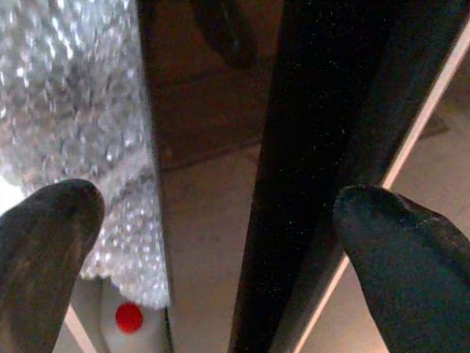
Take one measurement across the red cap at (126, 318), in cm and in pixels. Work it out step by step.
Physical span ≈ 4.0 cm
Edges: (116, 318), (142, 318)
Span in pixels = 142 - 116 = 26 px
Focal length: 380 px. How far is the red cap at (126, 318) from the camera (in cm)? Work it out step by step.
Depth = focal length * physical span / span in pixels = 380 * 4.0 / 26 = 58.5 cm
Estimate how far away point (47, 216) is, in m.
0.073
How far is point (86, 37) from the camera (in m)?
0.115
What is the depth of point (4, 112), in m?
0.128
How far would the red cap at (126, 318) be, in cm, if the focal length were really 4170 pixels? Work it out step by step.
Depth = focal length * physical span / span in pixels = 4170 * 4.0 / 26 = 641.5 cm
